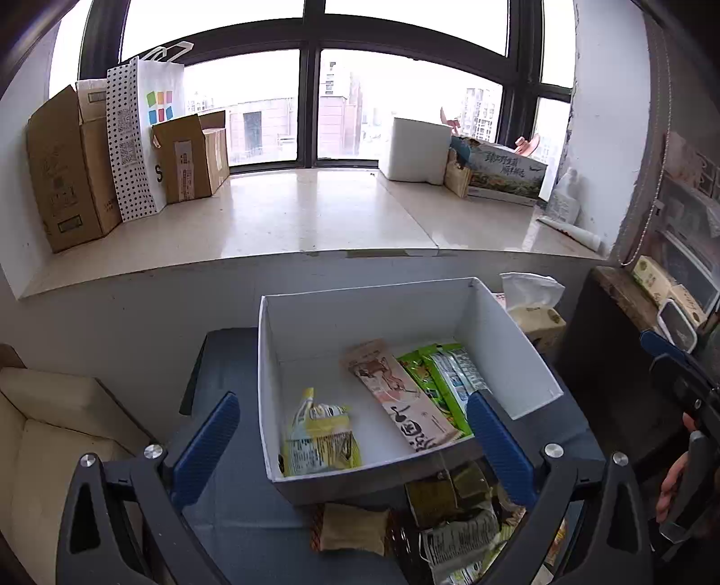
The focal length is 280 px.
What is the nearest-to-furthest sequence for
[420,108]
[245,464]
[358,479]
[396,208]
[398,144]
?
[358,479]
[245,464]
[396,208]
[398,144]
[420,108]

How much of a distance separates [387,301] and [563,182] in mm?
690

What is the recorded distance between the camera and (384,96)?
2.216 ft

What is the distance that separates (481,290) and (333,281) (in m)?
0.211

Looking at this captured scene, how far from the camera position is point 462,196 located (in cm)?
62.5

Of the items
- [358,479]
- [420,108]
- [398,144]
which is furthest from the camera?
[420,108]

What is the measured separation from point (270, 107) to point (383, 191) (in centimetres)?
46.8

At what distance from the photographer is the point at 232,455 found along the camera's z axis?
10.71 inches

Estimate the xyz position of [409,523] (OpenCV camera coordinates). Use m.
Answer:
(0.054, 0.211, 0.213)

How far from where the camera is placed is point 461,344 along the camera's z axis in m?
0.400

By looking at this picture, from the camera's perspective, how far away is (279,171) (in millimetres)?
723

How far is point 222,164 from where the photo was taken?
62.6 centimetres

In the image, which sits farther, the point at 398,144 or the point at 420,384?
the point at 398,144

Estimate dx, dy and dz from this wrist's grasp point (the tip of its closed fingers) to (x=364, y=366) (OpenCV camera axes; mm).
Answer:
(12, 36, 225)

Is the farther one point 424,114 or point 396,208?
point 424,114

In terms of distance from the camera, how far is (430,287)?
1.157 feet

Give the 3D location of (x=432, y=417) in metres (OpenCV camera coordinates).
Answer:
(0.091, 0.124, 0.302)

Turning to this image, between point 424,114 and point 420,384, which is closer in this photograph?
point 420,384

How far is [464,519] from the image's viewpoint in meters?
0.196

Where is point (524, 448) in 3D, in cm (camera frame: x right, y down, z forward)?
(5.3, 4.3, 6.7)

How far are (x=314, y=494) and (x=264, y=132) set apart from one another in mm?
901

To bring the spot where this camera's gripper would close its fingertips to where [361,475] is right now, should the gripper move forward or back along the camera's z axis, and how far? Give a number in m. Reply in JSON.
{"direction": "forward", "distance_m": 0.052}

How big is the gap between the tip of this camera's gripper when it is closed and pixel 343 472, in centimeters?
8.7

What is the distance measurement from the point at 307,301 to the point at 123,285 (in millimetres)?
313

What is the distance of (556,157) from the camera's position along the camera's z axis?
1.967 feet

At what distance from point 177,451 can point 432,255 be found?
1.328ft

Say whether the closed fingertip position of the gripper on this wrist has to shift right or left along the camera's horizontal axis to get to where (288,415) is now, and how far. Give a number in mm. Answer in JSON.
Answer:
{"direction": "left", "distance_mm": 82}
